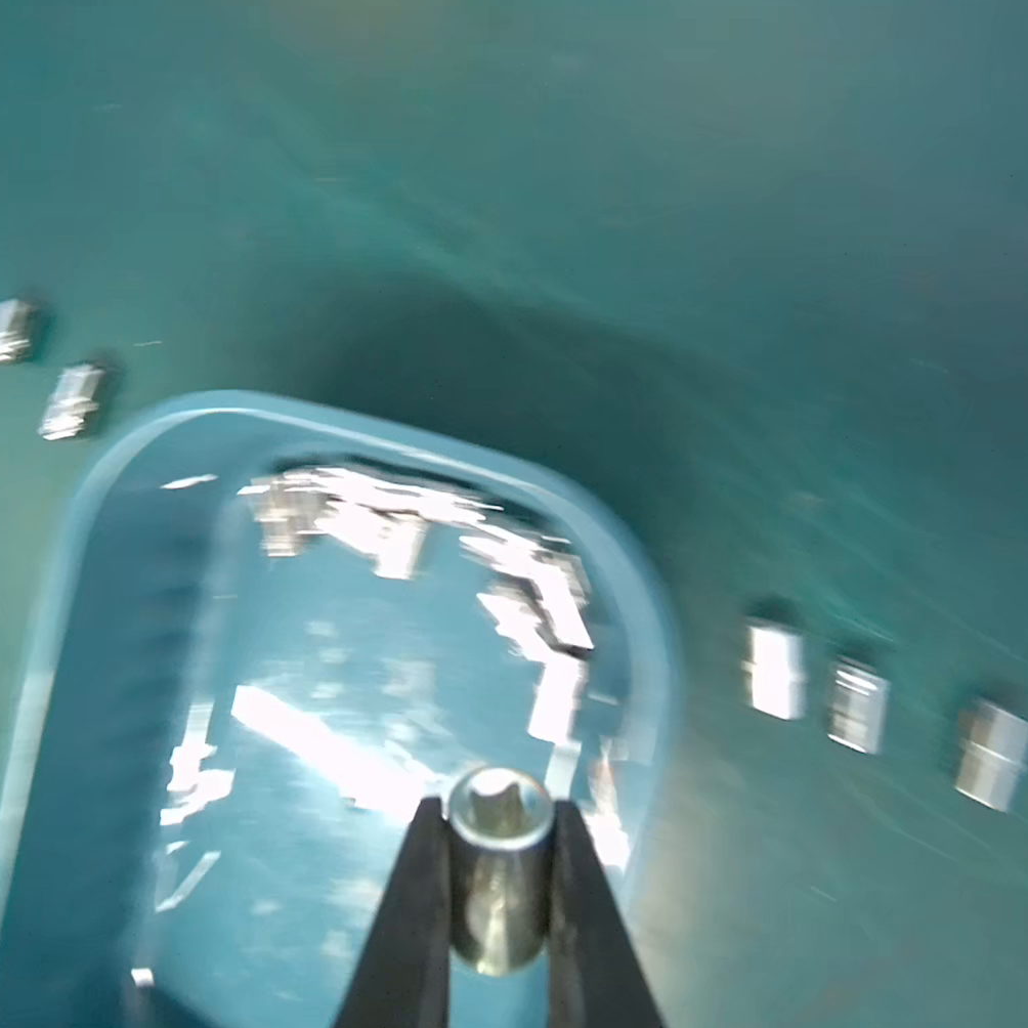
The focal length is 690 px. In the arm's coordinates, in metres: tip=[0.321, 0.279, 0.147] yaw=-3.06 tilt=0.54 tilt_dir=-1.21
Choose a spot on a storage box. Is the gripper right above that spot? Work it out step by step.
Storage box: at (121, 671)
Where the gripper would land: (466, 864)
Error right in the image ≈ -0.132 m
Error up in the image ≈ -0.004 m
Image right, in the arm's axes = (cos(yaw), sin(yaw)) = (cos(-3.06), sin(-3.06)) = (-0.997, -0.082)
Image up, in the arm's axes = (-sin(yaw), cos(yaw)) = (0.082, -0.997)
Move = error right × image right + error up × image up = -0.132 × (-0.997, -0.082) + (-0.004) × (0.082, -0.997) = (0.131, 0.015) m
Target = tip + move = (0.321, 0.279) + (0.131, 0.015) = (0.452, 0.294) m
Length of the move = √(0.131² + 0.015²) = 0.132 m
Lined up (within 0.02 m)? 0.132 ≥ 0.02, so no
